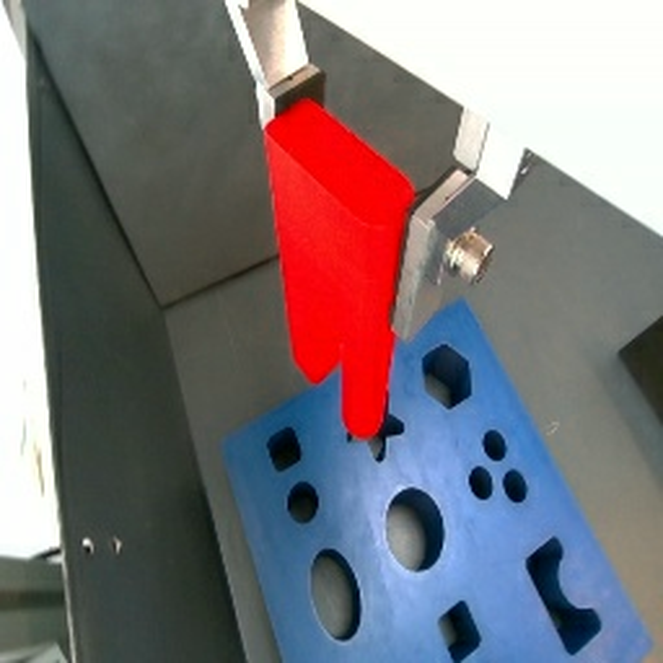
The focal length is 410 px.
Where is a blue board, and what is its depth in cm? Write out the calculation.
Pixel: (508, 568)
Edge pixels: (276, 629), (558, 475)
Size in pixels = √((558 - 276)² + (629 - 475)²) = 321 px
Actual size ≈ 22.6 cm
Depth = focal length × actual size / size in pixels = 410 × 22.6 / 321 = 28.9 cm
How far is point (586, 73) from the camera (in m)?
0.062
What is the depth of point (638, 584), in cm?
33.3
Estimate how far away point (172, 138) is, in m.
0.363
